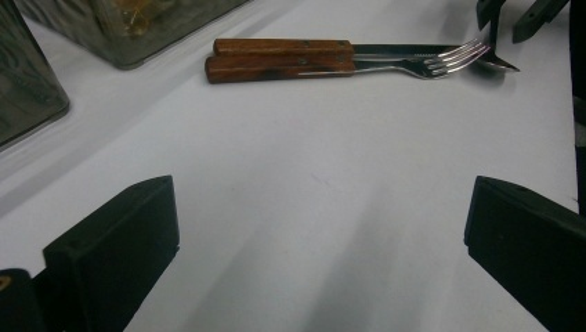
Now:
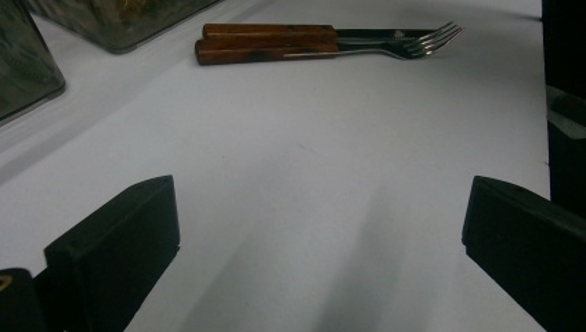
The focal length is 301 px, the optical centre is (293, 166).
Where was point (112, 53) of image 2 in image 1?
[119, 68]
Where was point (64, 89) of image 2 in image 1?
[68, 109]
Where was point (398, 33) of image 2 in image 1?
[419, 50]
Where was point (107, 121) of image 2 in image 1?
[111, 146]
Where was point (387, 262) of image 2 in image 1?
[404, 315]
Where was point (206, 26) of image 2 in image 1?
[217, 42]
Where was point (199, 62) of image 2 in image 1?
[210, 81]
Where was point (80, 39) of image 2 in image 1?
[87, 52]
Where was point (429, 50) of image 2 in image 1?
[451, 68]
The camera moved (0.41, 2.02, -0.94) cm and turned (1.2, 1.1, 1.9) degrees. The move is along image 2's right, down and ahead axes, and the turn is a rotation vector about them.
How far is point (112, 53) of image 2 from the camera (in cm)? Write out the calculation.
In image 1: (119, 68)
Lens distortion: small
Corrected for the turn = (119, 68) rotated by (-1.2, -1.1, -1.9) degrees = (109, 80)
Disparity in y = 80 - 53 = 27 px
Pixels from centre = 80 - 166 = -86 px
Depth = (focal length * move down - pixels from centre * move ahead) / disparity = (301 * 2.02 - (-86) * (-0.94)) / 27 = (608.02 - 80.84) / 27 = 527.18 / 27 = 19.5 cm
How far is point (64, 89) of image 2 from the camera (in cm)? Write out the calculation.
In image 1: (68, 109)
Lens distortion: small
Corrected for the turn = (68, 109) rotated by (-1.2, -1.1, -1.9) degrees = (58, 122)
Disparity in y = 122 - 89 = 33 px
Pixels from centre = 122 - 166 = -44 px
Depth = (focal length * move down - pixels from centre * move ahead) / disparity = (301 * 2.02 - (-44) * (-0.94)) / 33 = (608.02 - 41.36) / 33 = 566.66 / 33 = 17.2 cm
